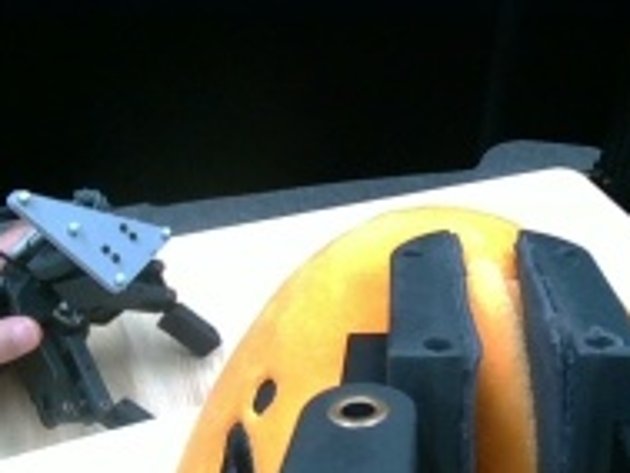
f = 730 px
How far away from the viewer does the surface at (181, 78) sit in m? A rough figure will do. Tell me briefly.
I'd estimate 1.3 meters.
please estimate depth for the surface at (88, 451)
(in m) A rough figure will do. Tell me briefly.
It's 0.3 meters away.
Is the surface at (25, 248) less than 0.3 meters out from the lens? (yes/no)
no
the depth at the surface at (158, 174) in m? A rough figure will do. Tell me briefly.
Roughly 1.4 meters from the viewpoint.
